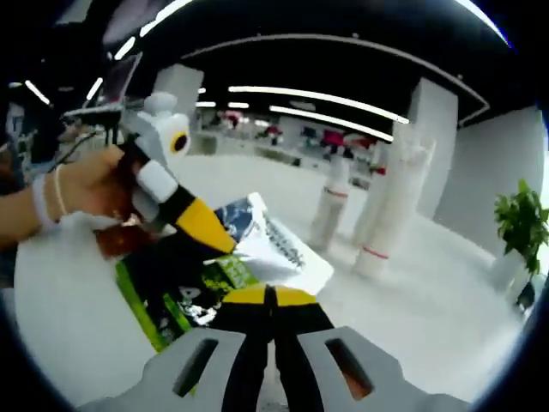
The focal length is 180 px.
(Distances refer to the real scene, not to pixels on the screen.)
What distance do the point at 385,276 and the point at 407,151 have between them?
0.164 metres

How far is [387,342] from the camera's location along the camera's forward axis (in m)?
0.103

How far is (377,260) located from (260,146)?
2812 millimetres

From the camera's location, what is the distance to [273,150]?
2825 mm

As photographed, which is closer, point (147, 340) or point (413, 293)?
point (147, 340)

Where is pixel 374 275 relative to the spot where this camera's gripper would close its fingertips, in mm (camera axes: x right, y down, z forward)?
(118, 31, 69)

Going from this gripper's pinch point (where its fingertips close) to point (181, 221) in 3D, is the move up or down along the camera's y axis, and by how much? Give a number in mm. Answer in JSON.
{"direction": "up", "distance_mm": 46}

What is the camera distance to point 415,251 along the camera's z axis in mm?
310

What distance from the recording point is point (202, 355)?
0.046 m

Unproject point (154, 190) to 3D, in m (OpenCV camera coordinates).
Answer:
(-0.081, -0.012, 0.106)

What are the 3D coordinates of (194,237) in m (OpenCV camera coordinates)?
(-0.052, 0.020, 0.112)

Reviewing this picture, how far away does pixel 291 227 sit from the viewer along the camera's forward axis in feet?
0.934

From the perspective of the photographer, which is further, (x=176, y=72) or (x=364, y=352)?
(x=176, y=72)

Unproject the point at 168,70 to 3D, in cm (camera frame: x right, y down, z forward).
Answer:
(-254.9, -332.2, 293.7)

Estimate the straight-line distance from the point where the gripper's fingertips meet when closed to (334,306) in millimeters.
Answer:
61

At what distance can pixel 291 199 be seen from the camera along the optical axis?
43.5 cm

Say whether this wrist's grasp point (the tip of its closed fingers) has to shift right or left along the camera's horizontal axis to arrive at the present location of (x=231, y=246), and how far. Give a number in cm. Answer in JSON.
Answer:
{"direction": "left", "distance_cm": 4.1}

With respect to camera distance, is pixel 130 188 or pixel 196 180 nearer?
pixel 130 188

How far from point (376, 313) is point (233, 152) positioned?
2981 mm

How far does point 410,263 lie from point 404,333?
0.190 meters

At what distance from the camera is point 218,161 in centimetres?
72.1

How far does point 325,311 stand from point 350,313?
26mm

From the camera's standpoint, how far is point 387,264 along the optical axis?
0.235m

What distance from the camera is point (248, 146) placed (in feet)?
9.042

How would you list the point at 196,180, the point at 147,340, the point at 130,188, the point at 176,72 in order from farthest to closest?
the point at 176,72 > the point at 196,180 > the point at 130,188 > the point at 147,340

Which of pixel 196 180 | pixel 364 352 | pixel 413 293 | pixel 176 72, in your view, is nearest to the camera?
pixel 364 352

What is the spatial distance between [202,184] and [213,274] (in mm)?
308
